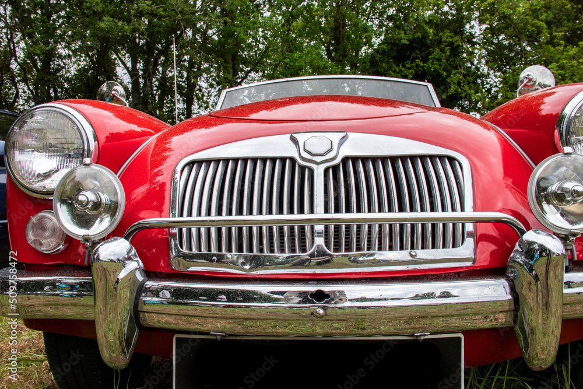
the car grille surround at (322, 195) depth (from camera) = 98.7 centimetres
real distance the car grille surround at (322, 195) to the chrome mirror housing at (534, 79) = 100.5 centimetres
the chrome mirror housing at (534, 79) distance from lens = 163.0 centimetres
